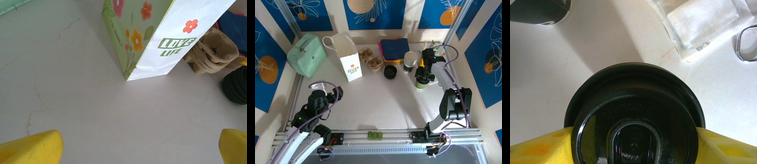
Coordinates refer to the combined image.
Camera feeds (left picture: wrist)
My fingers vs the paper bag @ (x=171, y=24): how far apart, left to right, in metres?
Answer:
0.046 m to the right
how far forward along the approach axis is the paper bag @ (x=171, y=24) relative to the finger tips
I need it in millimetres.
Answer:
approx. 181 mm
